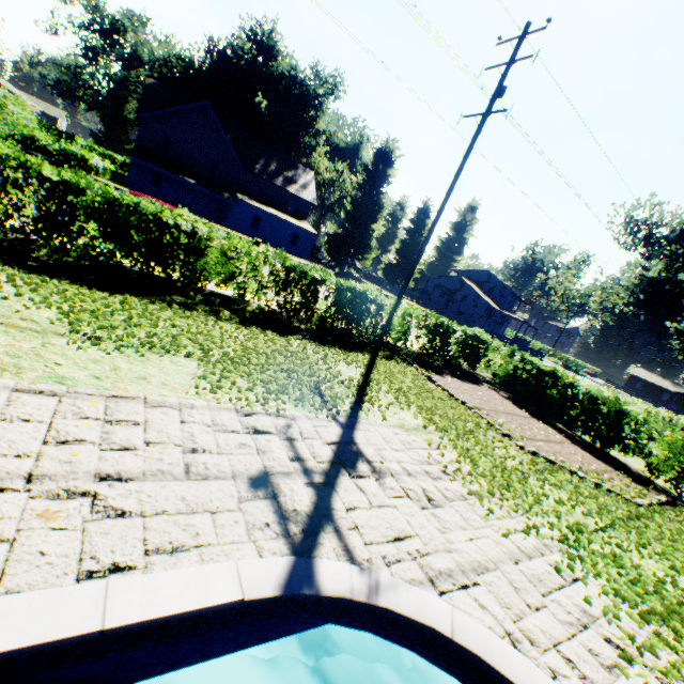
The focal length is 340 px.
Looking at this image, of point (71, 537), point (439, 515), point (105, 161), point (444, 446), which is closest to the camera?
point (71, 537)

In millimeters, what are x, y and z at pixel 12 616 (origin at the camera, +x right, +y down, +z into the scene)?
(-1783, 1483, 1850)

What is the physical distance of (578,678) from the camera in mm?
3006

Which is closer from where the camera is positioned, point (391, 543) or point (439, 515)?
point (391, 543)

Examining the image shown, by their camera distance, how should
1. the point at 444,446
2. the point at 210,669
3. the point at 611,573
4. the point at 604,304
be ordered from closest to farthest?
the point at 210,669 < the point at 611,573 < the point at 444,446 < the point at 604,304

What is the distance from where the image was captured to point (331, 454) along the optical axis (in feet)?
15.3

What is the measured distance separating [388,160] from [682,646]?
4019cm

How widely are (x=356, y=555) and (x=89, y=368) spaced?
3809mm

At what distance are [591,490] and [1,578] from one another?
950 cm

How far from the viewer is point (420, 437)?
21.2ft

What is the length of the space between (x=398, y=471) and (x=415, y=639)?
6.98 ft

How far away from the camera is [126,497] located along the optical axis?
2820mm

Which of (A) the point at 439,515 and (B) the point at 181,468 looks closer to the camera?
(B) the point at 181,468

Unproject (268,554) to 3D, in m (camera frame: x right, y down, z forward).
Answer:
(-0.62, 1.78, 2.88)

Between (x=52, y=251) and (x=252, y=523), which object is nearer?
(x=252, y=523)

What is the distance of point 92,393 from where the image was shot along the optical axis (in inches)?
150

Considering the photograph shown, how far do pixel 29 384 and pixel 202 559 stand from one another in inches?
105

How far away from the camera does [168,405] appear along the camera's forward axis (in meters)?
4.18

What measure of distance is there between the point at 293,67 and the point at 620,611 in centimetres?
6939

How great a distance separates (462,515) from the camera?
4.60 meters

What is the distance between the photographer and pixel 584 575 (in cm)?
443

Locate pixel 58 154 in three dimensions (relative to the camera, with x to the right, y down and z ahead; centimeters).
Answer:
(-1561, -1032, 1881)

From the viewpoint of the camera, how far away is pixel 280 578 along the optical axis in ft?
8.77
